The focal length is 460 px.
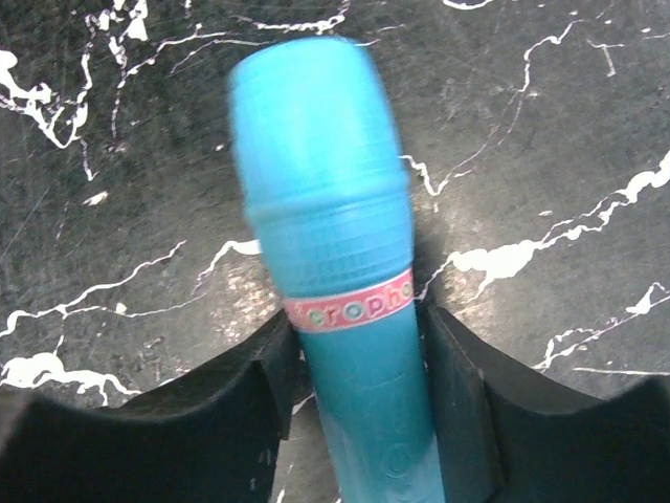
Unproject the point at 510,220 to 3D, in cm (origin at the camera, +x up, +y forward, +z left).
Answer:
(1.0, 14.7, -5.8)

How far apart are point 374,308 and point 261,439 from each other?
0.04 meters

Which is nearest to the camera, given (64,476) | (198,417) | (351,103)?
(64,476)

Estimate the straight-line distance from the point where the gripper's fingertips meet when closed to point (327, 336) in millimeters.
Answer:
28

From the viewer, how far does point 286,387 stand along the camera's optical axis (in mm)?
118

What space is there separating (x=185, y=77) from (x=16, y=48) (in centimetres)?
5.4

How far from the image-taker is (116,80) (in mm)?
150

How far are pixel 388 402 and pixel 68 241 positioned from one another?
0.12m

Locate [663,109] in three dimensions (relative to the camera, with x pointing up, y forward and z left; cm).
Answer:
(4.7, 14.0, -10.8)

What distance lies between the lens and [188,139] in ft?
0.49

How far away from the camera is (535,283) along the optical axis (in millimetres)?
149

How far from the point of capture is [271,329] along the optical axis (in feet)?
0.39

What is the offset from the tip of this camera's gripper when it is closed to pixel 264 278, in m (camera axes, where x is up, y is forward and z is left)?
(0.010, 0.005, 0.027)

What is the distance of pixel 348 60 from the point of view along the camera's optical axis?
0.375ft

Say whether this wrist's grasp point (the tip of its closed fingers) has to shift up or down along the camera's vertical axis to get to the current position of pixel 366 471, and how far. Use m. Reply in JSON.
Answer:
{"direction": "down", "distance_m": 0.044}

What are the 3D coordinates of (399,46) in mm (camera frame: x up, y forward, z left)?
(65, 144, -21)

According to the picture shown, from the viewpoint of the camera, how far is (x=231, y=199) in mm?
152

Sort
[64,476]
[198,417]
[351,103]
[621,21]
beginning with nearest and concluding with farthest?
1. [64,476]
2. [198,417]
3. [351,103]
4. [621,21]

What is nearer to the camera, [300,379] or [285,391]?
[285,391]

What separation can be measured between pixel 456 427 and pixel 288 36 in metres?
0.12

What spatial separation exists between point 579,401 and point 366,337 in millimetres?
61

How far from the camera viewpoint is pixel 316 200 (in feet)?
0.36

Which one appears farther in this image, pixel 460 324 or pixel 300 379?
pixel 300 379

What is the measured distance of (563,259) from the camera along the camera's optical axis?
0.15 m

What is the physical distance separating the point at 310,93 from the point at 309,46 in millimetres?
13

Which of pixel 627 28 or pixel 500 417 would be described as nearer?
pixel 500 417

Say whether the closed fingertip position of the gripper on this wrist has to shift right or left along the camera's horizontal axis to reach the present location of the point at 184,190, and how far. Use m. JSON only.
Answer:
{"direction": "left", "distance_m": 0.053}
